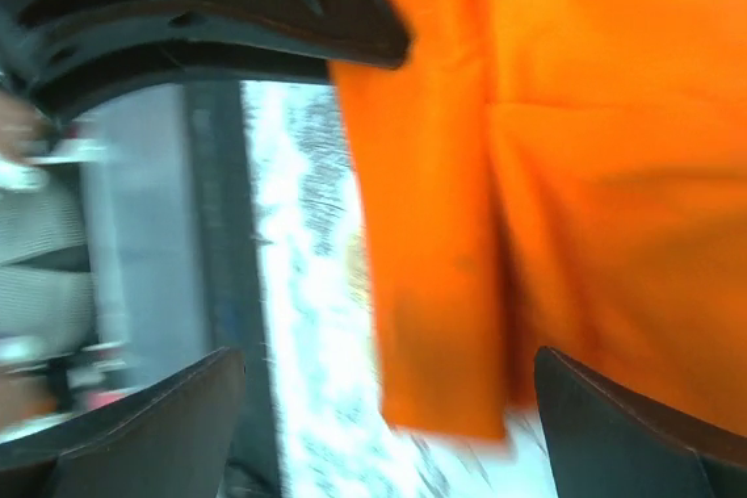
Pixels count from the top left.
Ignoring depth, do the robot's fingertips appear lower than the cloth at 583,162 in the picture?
yes

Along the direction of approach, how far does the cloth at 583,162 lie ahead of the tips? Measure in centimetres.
3.4

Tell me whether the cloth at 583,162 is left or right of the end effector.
right

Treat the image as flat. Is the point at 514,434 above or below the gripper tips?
below

